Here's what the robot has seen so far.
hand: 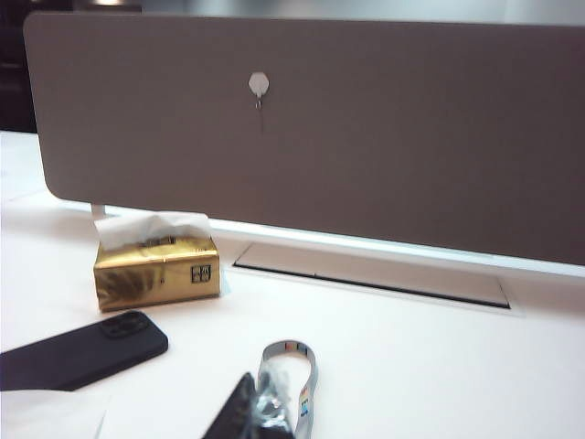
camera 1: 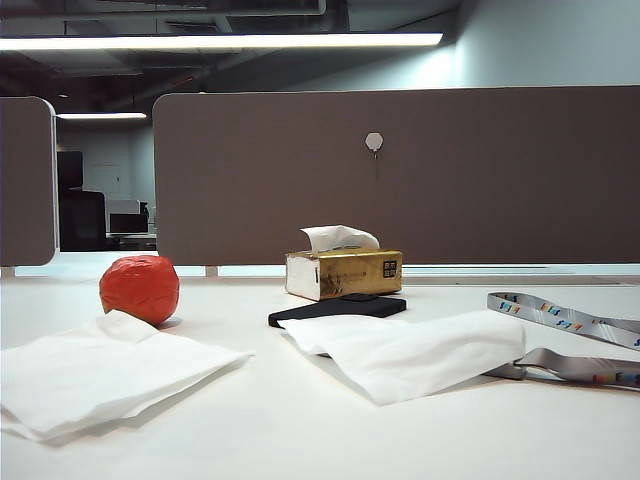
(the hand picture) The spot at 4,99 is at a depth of 1860 mm.
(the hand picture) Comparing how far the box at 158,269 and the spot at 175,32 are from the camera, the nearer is the box at 158,269.
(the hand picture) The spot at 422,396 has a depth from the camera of 370 mm.
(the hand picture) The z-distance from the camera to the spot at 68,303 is 484 mm.
